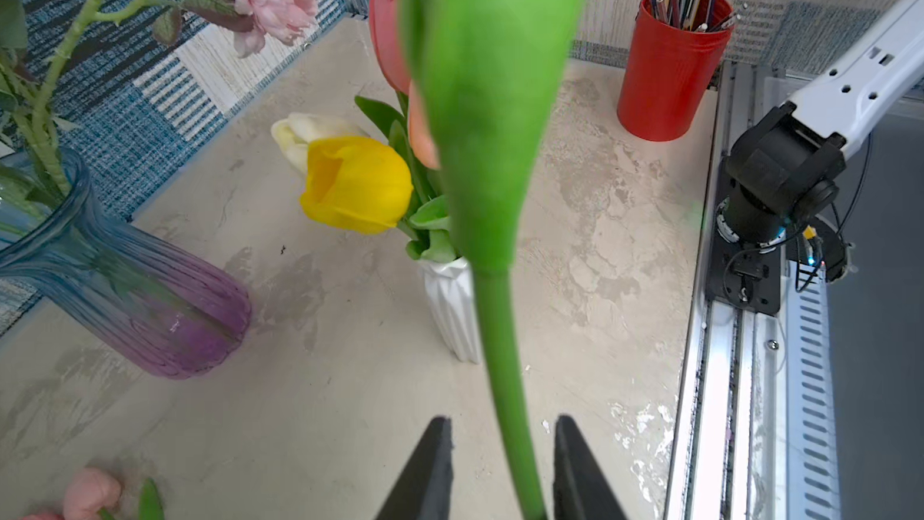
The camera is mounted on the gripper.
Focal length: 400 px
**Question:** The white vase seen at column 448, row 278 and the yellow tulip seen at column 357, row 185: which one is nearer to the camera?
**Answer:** yellow tulip

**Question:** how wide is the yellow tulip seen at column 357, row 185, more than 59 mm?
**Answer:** no

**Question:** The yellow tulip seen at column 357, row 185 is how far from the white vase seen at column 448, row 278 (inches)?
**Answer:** 6.0

